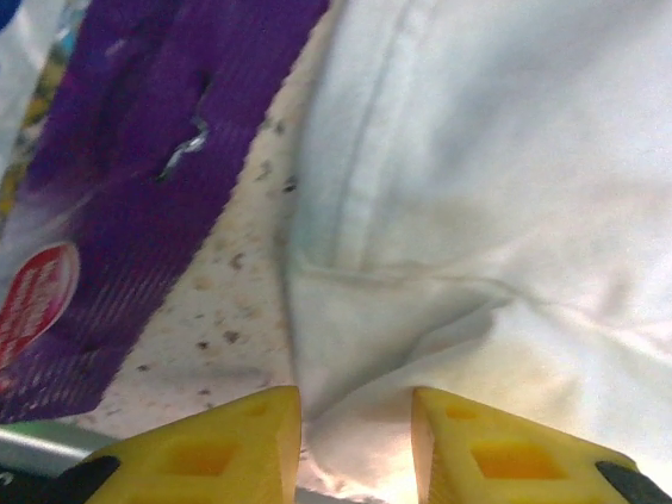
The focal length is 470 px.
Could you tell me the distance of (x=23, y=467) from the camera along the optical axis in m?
0.112

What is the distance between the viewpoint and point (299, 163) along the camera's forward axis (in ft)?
0.277

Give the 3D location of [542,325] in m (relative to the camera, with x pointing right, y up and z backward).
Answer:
(0.044, -0.016, -0.096)

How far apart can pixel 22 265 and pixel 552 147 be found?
92 millimetres

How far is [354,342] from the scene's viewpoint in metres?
0.099

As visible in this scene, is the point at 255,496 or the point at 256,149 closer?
the point at 255,496

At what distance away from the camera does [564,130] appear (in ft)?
0.279

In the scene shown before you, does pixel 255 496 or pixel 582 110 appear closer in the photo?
pixel 255 496

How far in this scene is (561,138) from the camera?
8.6 centimetres

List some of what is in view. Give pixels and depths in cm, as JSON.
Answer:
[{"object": "packet", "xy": [123, 160], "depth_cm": 7.0}, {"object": "soft white t-shirt", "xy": [540, 196], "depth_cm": 9.0}]

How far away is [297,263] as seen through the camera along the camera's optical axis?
9.2cm

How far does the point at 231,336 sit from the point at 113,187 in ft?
0.134

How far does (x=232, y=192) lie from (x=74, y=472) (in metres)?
0.049

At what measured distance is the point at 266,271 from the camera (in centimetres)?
9.3

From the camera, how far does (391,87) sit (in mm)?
80

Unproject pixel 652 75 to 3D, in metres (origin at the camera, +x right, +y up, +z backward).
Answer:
(0.058, 0.032, -0.082)
